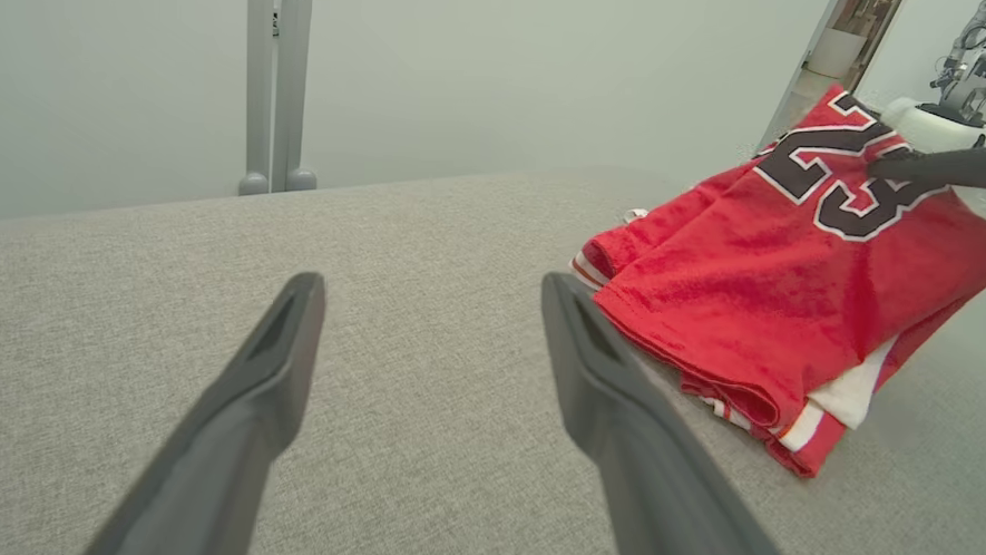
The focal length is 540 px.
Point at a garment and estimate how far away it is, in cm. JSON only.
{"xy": [773, 265], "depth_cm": 31.9}
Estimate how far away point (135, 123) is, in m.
0.627
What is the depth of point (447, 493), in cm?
22.0
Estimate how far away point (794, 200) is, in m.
0.327
